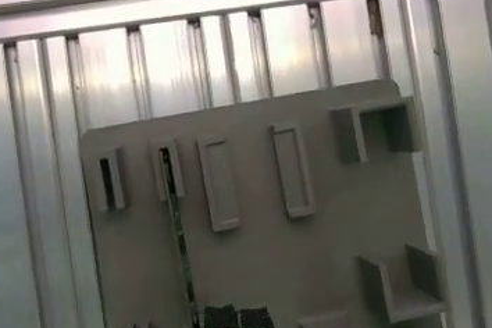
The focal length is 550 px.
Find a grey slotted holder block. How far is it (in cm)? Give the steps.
Position in the image: (281, 216)
Edges: (99, 269), (422, 226)
Size in pixels = √((422 - 99)² + (269 - 226)²) = 326 px
Physical size ≈ 20.8 cm
Distance from the camera = focal length × physical size / size in pixels = 550 × 20.8 / 326 = 35.1 cm
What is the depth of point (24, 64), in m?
0.354
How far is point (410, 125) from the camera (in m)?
0.318
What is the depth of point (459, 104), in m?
0.364
